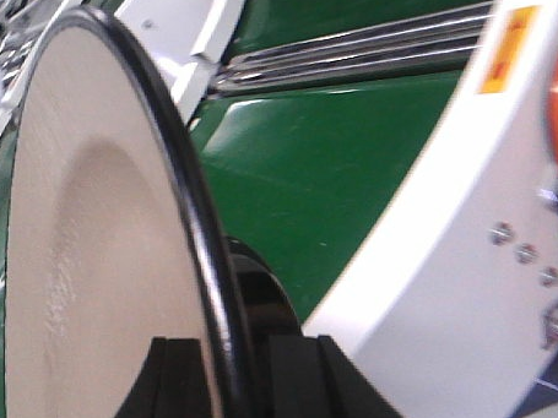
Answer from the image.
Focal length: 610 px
the white dish at x=184, y=4/point x=336, y=171 closer to camera: Point x=336, y=171.
point x=550, y=264 depth value: 44.5 cm.
closer to viewer point x=499, y=161 vs point x=317, y=221: Point x=499, y=161.
point x=101, y=265 z-depth: 19.1 cm.
point x=119, y=210 range from camera: 17.6 cm.
